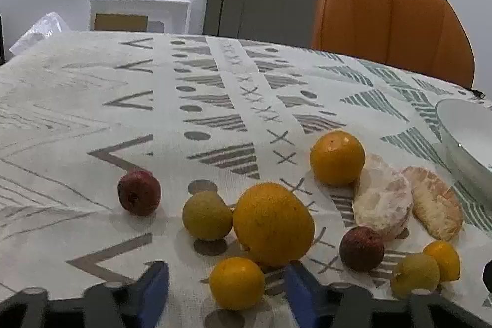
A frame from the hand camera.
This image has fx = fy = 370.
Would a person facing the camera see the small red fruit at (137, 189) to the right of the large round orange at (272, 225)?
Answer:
yes
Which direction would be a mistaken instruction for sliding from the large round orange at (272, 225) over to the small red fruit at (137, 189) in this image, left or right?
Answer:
right
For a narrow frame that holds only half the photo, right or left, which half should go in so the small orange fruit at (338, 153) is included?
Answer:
right
